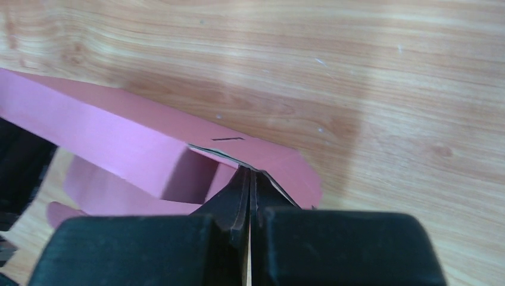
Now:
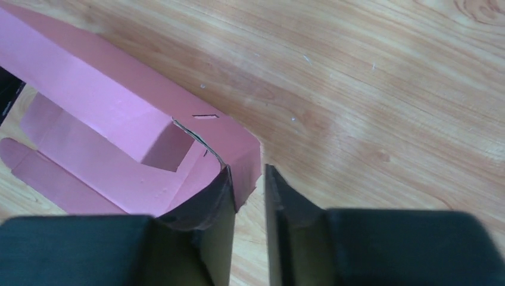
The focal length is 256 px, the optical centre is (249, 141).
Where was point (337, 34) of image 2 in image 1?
[347, 26]
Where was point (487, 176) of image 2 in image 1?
out of view
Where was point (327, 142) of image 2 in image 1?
[365, 147]
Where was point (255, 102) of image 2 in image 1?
[275, 120]
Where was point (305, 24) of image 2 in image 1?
[309, 26]
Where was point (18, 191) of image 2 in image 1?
hidden
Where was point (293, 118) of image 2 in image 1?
[320, 129]
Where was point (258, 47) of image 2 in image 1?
[266, 63]
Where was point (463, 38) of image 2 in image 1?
out of view
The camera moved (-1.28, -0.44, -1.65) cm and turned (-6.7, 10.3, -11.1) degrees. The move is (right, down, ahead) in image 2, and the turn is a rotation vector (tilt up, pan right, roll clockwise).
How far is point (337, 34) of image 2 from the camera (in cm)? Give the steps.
Same point in image 1: (347, 26)
Lens distortion: small
With the camera's turn undone = (347, 26) rotated by (6.7, -10.3, 11.1) degrees = (324, 13)
Shift in y = 13 - 34 = -21 px
Pixels from centre = 13 - 141 = -128 px
Depth = (focal length * move down - pixels from centre * move ahead) / shift = (256 * (-0.44) - (-128) * (-1.65)) / (-21) = (-112.64 - 211.2) / (-21) = -323.84 / (-21) = 15.4 cm
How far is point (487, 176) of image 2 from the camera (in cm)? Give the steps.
Same point in image 1: out of view, so can't triangulate
Depth by eye ≈ 15.5 cm
